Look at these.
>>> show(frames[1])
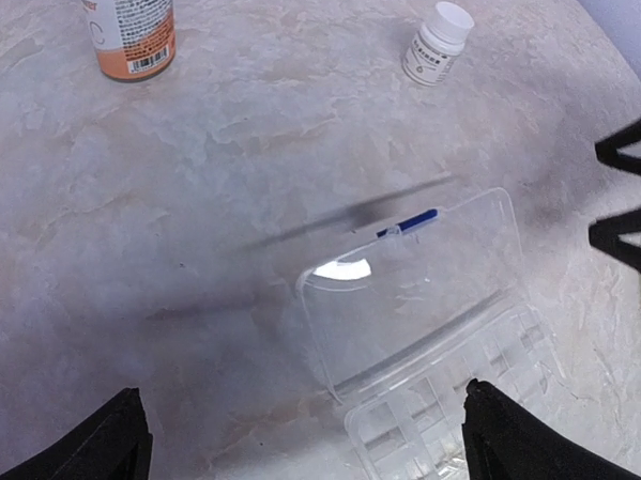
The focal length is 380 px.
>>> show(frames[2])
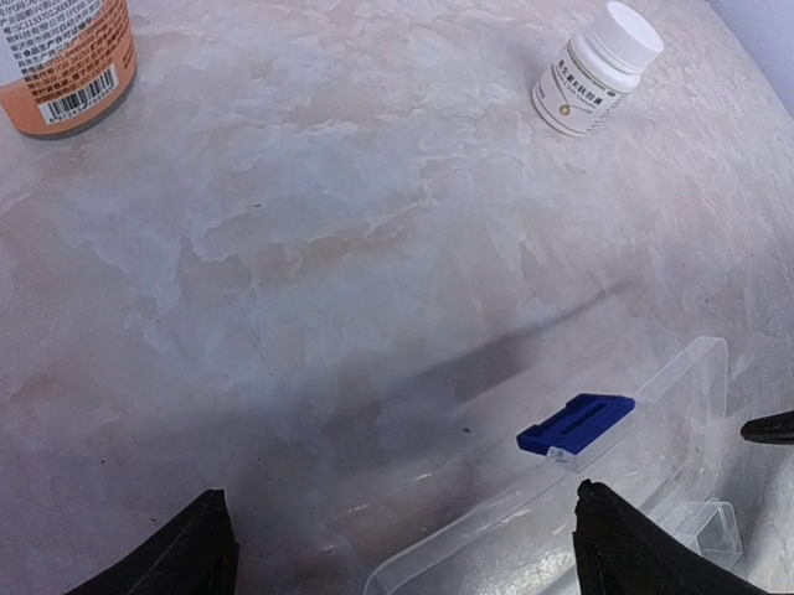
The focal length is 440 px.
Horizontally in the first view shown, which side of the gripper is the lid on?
right

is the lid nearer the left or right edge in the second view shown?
right

